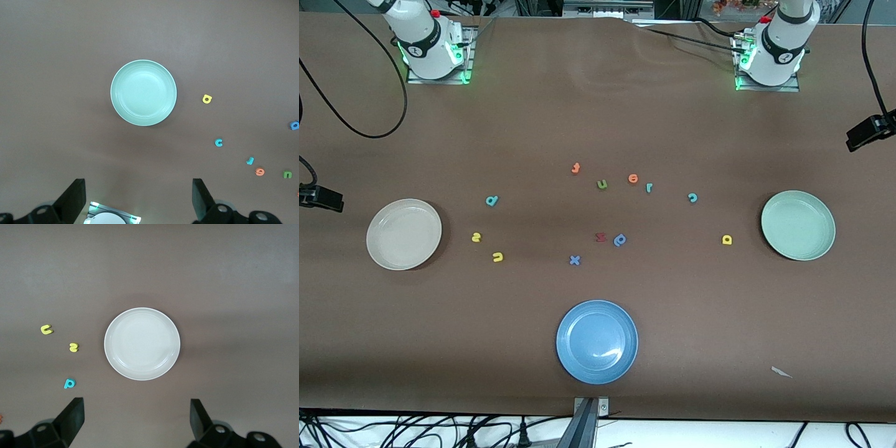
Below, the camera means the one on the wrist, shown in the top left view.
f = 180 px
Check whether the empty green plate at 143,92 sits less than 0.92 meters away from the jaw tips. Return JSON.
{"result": true}
